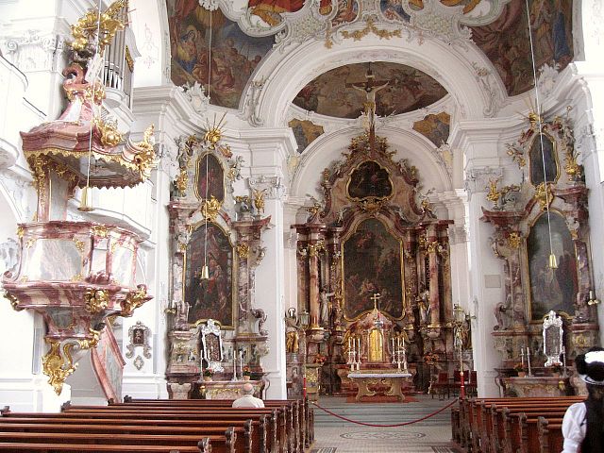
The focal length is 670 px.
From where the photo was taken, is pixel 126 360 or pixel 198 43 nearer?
pixel 126 360

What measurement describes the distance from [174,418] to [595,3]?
38.1 feet

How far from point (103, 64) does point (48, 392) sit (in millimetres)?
4715

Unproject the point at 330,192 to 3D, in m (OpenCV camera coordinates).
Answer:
(0.99, -1.15, 23.08)

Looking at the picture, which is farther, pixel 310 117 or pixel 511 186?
pixel 310 117

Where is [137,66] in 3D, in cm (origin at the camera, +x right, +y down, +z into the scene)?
(-358, -348, 1459)

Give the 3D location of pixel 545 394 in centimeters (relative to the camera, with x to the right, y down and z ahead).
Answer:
(477, 328, 1313)

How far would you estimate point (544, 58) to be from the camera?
15047 mm

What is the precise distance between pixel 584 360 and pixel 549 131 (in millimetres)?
11833

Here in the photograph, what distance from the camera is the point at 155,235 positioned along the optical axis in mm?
13922

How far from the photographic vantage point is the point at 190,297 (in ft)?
48.9

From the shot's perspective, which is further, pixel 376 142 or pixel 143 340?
pixel 376 142

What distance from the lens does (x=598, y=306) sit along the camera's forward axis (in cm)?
1303

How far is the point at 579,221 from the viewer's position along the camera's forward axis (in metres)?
13.4

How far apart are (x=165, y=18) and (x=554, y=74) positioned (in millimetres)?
8547

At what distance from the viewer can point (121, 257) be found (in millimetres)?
8336

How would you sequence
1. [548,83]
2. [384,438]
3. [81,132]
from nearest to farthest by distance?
[81,132]
[384,438]
[548,83]

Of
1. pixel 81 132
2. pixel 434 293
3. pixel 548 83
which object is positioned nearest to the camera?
pixel 81 132

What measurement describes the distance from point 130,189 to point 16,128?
3.16 metres

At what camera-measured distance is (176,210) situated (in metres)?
14.6

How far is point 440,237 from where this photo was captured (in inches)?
869

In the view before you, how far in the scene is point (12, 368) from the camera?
26.3ft

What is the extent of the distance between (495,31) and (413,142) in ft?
22.9
